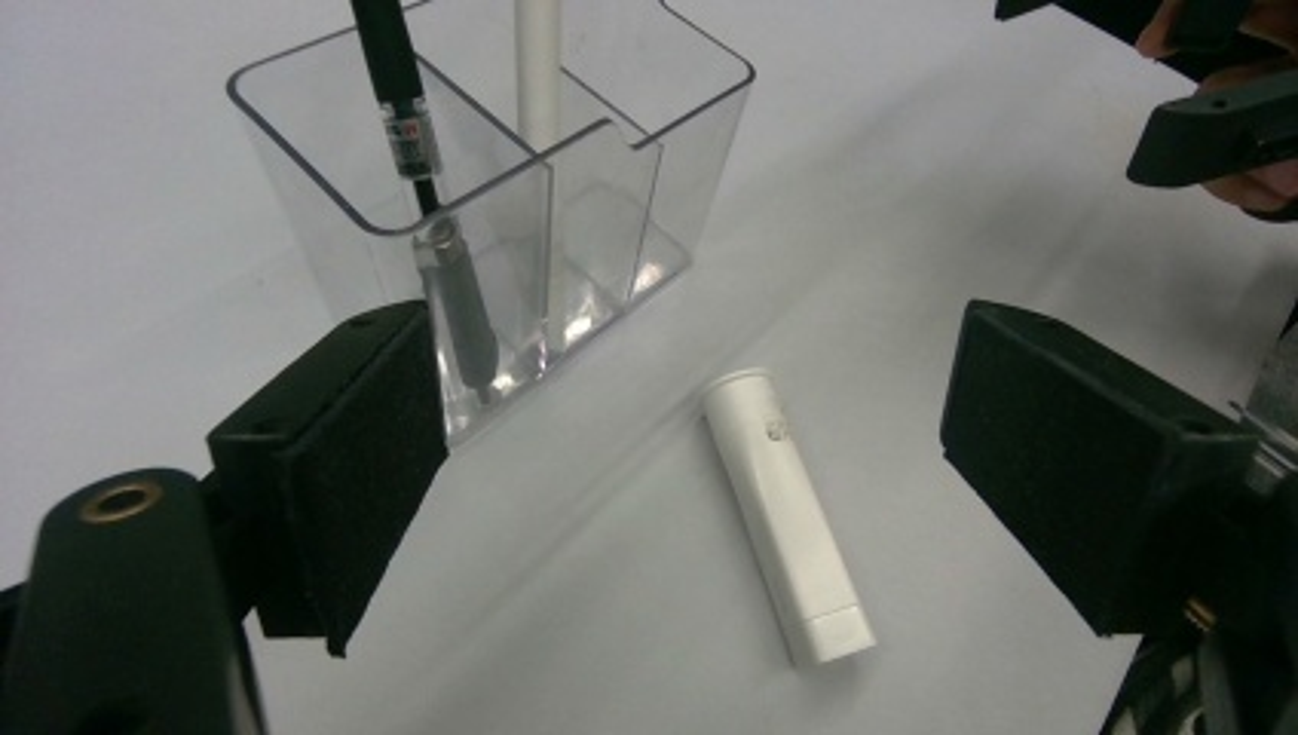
For my lab report, what is the width of the white pen cap? Reply in plain English.
The white pen cap measures 2.4 centimeters across.
Along whichever side is longest, how long is the white pen cap? Reply in plain English.
The estimated length of the white pen cap is 9.0 centimeters.
